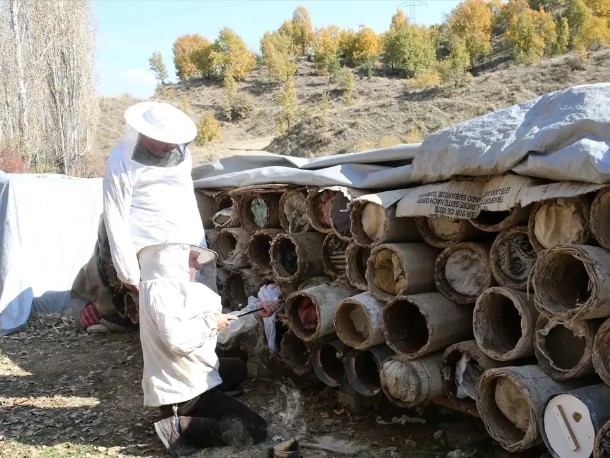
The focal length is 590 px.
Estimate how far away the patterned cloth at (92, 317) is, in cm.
623.0
